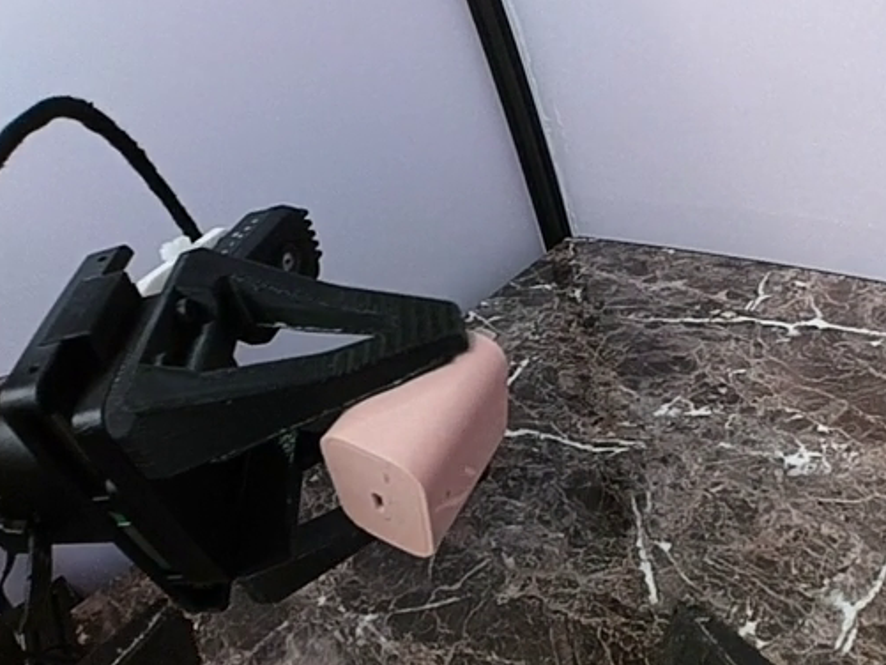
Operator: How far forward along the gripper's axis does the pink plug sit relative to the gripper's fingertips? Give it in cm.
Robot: 4.0 centimetres
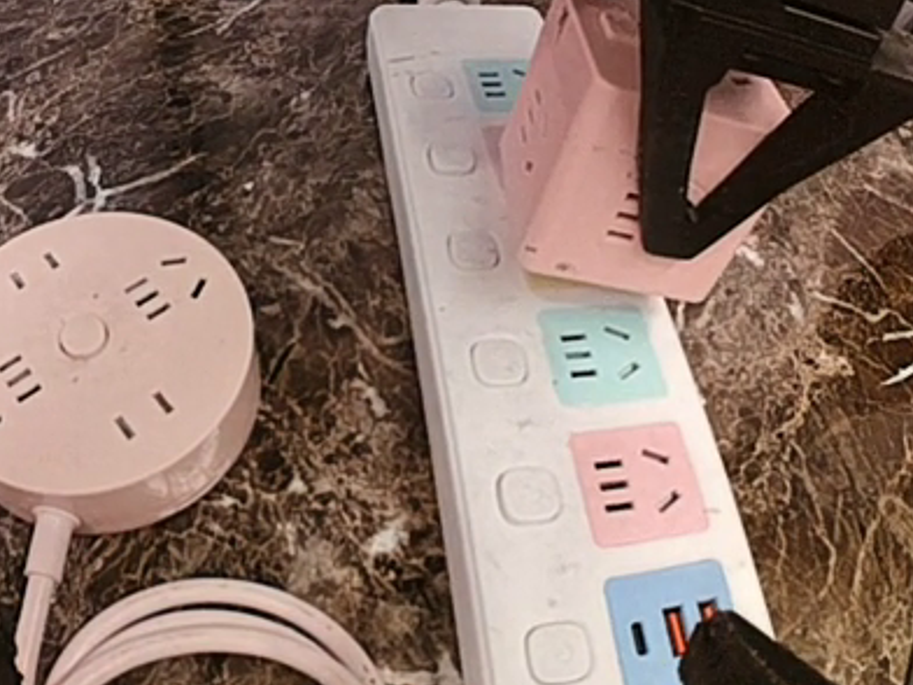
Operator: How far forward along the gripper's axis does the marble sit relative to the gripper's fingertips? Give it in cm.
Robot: 32.8 centimetres
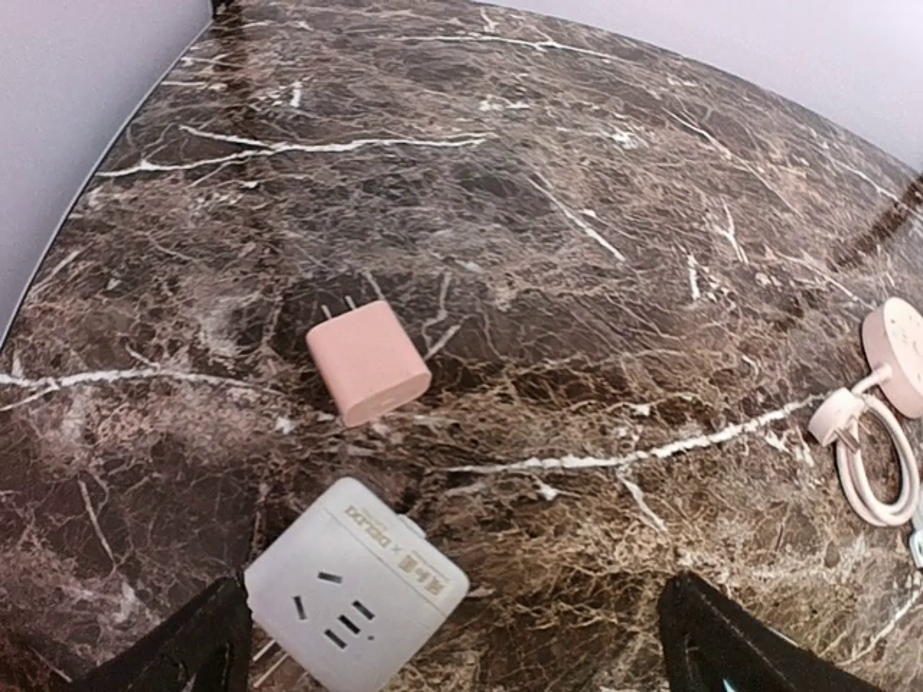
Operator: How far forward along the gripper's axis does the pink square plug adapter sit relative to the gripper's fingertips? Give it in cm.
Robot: 12.4 centimetres
